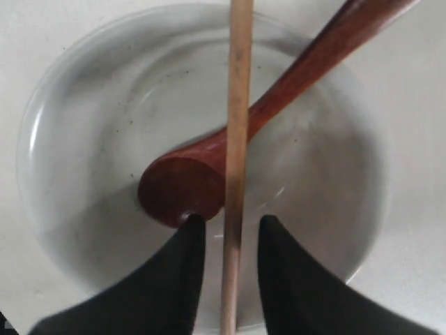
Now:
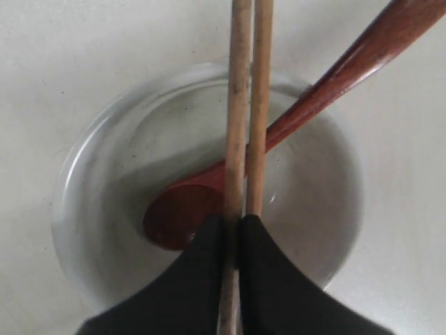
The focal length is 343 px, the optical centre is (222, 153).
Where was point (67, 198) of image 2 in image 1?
[33, 157]
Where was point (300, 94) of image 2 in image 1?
[298, 54]
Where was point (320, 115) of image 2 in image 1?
[330, 83]
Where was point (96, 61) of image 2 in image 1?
[95, 14]
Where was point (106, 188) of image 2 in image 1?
[95, 152]
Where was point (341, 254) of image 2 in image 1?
[351, 259]
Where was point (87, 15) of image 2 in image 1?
out of view
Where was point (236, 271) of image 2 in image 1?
on the gripper
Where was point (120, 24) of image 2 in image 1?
out of view
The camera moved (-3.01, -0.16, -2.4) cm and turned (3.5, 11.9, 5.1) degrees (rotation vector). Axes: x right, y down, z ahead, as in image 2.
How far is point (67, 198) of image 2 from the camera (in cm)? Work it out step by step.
Match in image 1: (33, 157)
Lens distortion: small
Without the rotation = (33, 157) rotated by (-3.5, -11.9, -5.1) degrees = (-72, 203)
Parallax in x = -72 - 67 = -139 px
Pixels from centre = -72 - 222 = -294 px
Depth = (focal length * move right - pixels from centre * move ahead) / parallax = (343 * (-3.01) - (-294) * (-2.4)) / (-139) = (-1032.43 - 705.6) / (-139) = -1738.03 / (-139) = 12.5 cm
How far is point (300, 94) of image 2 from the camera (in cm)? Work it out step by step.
Match in image 1: (298, 54)
Lens distortion: small
Without the rotation = (298, 54) rotated by (-3.5, -11.9, -5.1) degrees = (217, 75)
Parallax in x = 217 - 300 = -83 px
Pixels from centre = 217 - 222 = -5 px
Depth = (focal length * move right - pixels from centre * move ahead) / parallax = (343 * (-3.01) - (-5) * (-2.4)) / (-83) = (-1032.43 - 12) / (-83) = -1044.43 / (-83) = 12.6 cm
